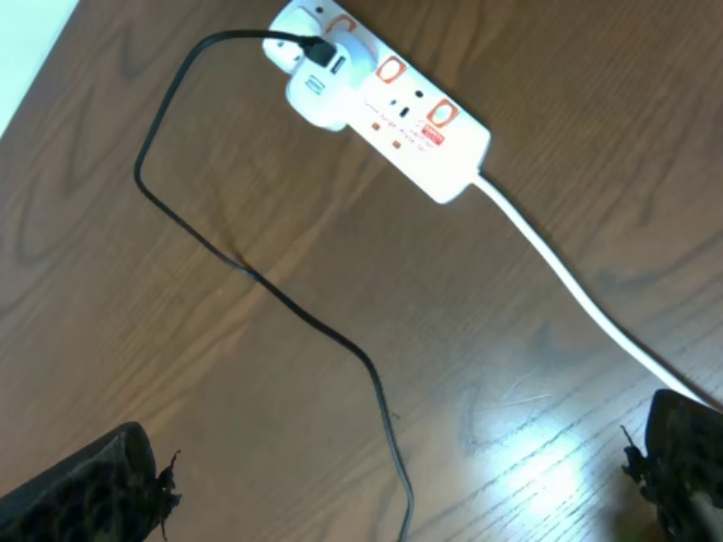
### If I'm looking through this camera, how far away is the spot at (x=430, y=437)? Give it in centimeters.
The camera is 41.5 centimeters from the spot at (x=430, y=437).

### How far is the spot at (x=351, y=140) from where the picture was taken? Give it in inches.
16.2 inches from the camera.

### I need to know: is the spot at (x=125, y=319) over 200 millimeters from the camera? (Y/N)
Y

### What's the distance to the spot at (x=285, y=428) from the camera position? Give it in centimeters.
The spot at (x=285, y=428) sits about 46.0 centimeters away.

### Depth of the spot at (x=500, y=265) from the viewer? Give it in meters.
Its depth is about 0.383 meters.

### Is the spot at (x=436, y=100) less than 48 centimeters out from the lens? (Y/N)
Y

